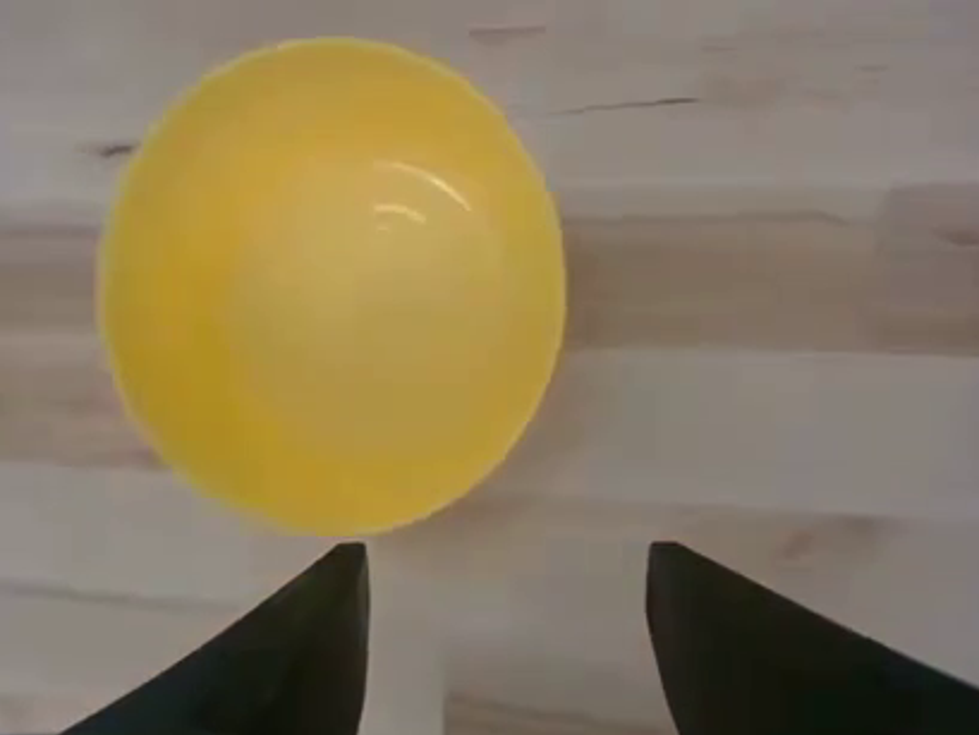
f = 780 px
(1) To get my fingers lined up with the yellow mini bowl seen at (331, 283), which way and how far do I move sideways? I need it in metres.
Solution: left by 0.040
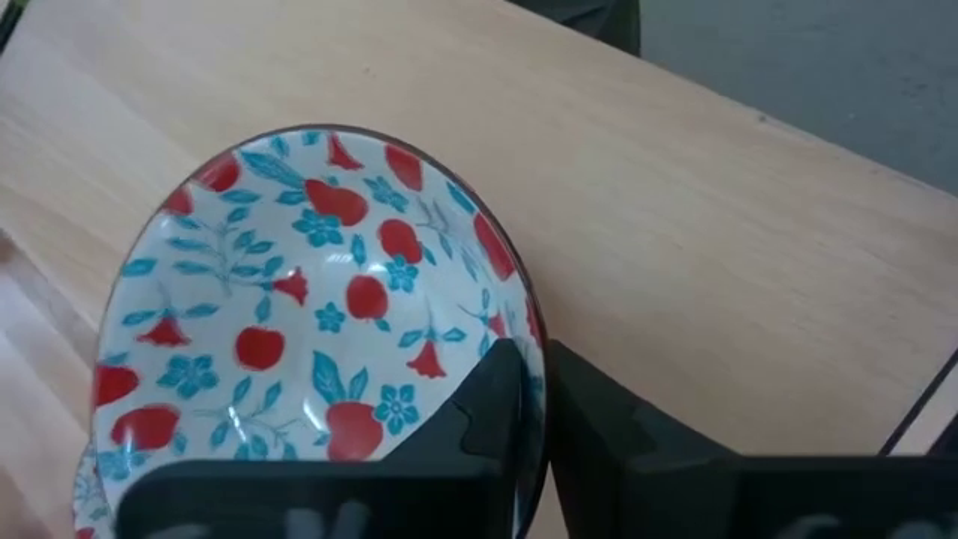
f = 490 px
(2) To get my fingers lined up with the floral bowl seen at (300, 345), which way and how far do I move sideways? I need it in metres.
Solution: left by 0.062
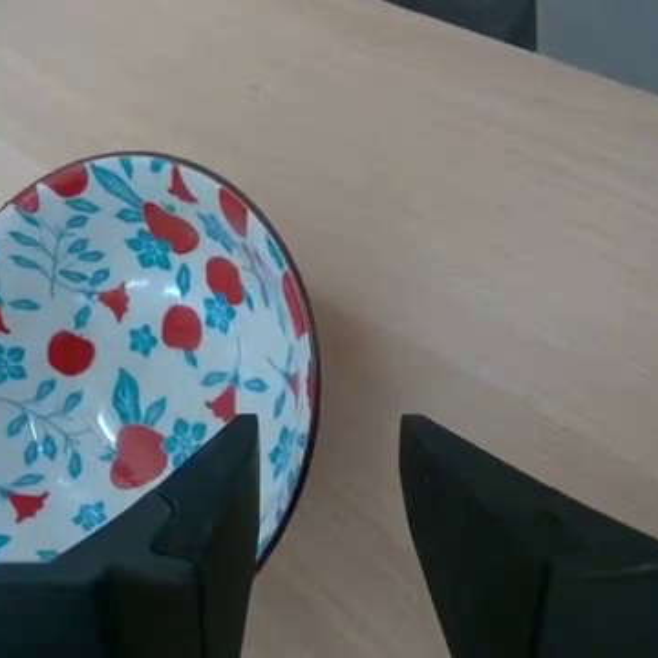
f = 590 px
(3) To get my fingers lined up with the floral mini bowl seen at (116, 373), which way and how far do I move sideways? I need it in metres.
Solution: left by 0.056
